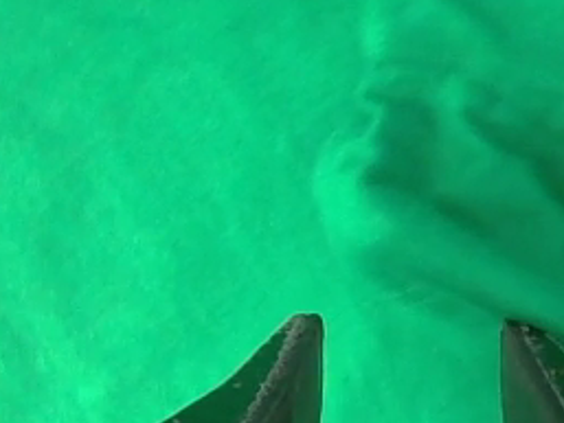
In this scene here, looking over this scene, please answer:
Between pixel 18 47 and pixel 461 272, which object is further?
pixel 18 47

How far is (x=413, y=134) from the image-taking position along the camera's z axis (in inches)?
6.69

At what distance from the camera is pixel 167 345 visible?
0.210 m

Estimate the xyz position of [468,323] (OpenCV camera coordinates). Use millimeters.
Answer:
(40, 24, 183)

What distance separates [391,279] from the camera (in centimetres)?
18.2

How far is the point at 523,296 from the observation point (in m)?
0.163

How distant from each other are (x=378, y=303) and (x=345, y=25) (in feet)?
0.198

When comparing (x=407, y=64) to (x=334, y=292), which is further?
(x=334, y=292)

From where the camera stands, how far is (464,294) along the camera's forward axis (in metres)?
0.172

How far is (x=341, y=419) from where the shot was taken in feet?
0.653

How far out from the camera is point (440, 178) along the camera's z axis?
0.170 m

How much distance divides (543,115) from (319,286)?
0.063 meters

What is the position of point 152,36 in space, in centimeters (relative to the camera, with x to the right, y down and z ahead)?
(-2.7, -3.8, 19.3)

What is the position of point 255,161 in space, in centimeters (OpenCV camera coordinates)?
(-0.5, -1.1, 19.2)

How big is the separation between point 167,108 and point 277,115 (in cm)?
2.5

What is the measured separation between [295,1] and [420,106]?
1.39 inches

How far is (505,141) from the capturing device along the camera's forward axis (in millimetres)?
167

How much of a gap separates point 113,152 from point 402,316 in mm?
75

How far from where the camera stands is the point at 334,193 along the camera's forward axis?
0.177 meters

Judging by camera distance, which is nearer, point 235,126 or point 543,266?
point 543,266
